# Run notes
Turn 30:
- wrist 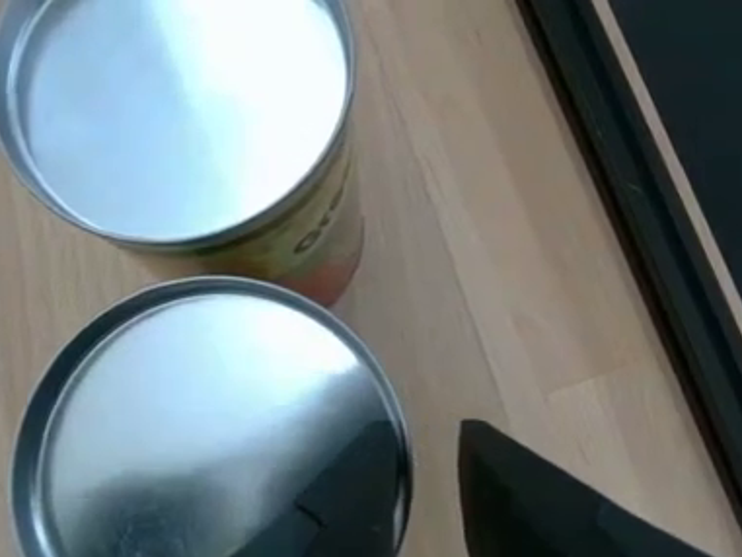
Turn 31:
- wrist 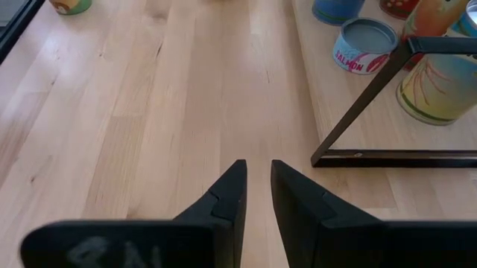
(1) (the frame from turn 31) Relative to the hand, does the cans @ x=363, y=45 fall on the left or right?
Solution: right
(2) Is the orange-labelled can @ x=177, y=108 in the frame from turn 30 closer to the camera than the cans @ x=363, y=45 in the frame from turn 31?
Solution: Yes.
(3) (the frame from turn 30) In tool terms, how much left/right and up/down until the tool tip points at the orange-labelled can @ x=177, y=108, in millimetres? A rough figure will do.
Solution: 44 to the left; 57 up
